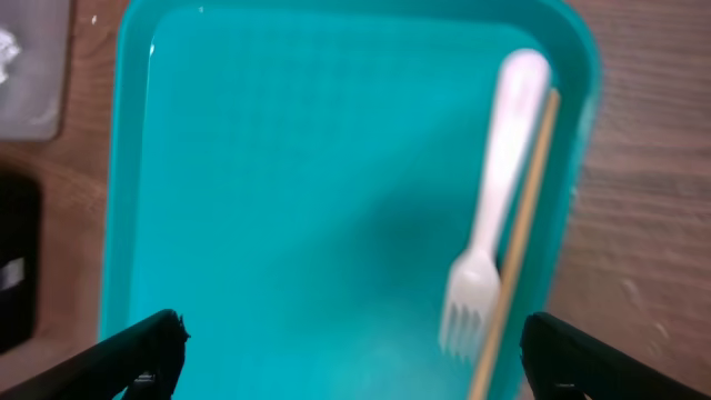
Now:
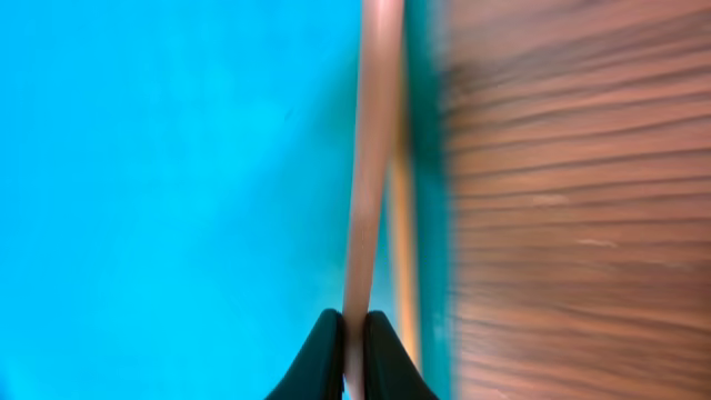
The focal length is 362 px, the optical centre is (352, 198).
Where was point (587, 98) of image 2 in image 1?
[667, 215]
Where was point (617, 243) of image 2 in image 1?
[664, 328]
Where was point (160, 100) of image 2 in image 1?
[349, 126]
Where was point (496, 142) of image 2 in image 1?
[588, 226]
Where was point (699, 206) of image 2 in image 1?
out of view
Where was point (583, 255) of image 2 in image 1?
[634, 329]
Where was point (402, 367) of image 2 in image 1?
on the gripper
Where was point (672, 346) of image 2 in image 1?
out of view
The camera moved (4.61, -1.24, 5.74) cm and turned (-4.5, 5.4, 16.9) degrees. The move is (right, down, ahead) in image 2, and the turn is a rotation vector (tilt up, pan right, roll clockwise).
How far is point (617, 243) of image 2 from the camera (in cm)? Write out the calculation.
Match in image 1: (664, 328)
Lens distortion: small
Corrected for the turn = (664, 328) rotated by (4.5, -5.4, -16.9) degrees = (623, 207)
Disparity in y = 207 - 243 = -36 px
Pixels from centre = 207 - 198 = 9 px
Depth = (focal length * move down - pixels from centre * move ahead) / disparity = (362 * (-1.24) - 9 * 5.74) / (-36) = (-448.88 - 51.66) / (-36) = -500.54 / (-36) = 13.9 cm
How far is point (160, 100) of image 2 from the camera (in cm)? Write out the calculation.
Match in image 1: (349, 126)
Lens distortion: small
Corrected for the turn = (349, 126) rotated by (4.5, -5.4, -16.9) degrees = (289, 105)
Disparity in x = 289 - 160 = 129 px
Pixels from centre = 289 - 352 = -63 px
Depth = (focal length * move right - pixels from centre * move ahead) / disparity = (362 * 4.61 - (-63) * 5.74) / 129 = (1668.82 - (-361.62)) / 129 = 2030.44 / 129 = 15.7 cm
